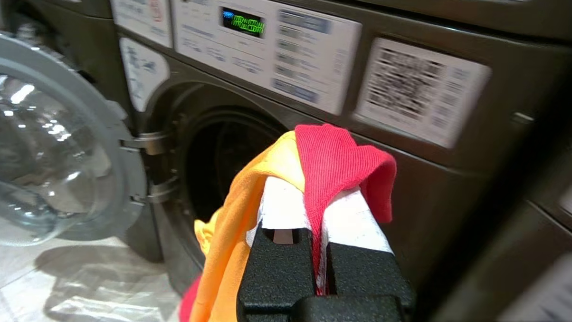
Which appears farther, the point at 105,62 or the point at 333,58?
the point at 105,62

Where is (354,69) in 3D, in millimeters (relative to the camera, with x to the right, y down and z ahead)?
(75, -101, 339)

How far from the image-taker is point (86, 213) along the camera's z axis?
736 millimetres

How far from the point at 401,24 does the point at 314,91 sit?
0.12m

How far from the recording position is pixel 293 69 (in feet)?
1.24

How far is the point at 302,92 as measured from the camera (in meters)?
0.39

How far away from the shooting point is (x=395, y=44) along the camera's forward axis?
12.08 inches

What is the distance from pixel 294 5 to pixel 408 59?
0.462 feet

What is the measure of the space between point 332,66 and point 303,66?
0.04 meters

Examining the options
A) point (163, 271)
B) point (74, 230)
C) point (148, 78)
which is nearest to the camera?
point (148, 78)

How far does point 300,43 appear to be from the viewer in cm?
35.8

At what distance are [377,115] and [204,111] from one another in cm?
38.9

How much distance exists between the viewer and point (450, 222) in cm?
37.7

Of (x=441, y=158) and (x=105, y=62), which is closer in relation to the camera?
(x=441, y=158)

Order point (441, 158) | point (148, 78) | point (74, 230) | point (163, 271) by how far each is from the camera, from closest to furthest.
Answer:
1. point (441, 158)
2. point (148, 78)
3. point (74, 230)
4. point (163, 271)

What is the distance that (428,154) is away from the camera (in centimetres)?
33.7

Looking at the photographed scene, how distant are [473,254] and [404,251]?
0.08m

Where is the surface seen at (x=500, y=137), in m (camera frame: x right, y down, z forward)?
(0.214, -0.024, 0.306)

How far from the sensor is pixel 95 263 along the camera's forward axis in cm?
110.9

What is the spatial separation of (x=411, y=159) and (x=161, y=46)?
0.44 m

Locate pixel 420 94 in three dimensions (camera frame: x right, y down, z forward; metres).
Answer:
(0.138, -0.069, 0.314)

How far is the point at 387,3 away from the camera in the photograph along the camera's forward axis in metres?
0.29

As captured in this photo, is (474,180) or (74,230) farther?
(74,230)
